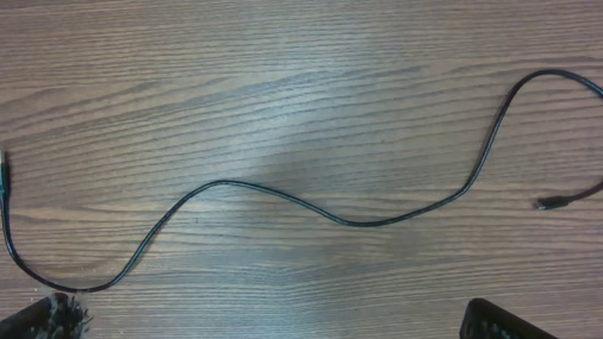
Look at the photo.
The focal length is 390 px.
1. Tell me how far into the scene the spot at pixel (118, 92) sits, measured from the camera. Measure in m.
approximately 0.37 m
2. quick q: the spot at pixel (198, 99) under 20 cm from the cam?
no
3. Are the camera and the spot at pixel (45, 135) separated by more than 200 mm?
yes
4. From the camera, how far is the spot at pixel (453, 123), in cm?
approximately 39 cm
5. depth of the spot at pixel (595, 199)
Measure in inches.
approximately 16 in
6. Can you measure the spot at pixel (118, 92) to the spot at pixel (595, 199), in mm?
approximately 482 mm
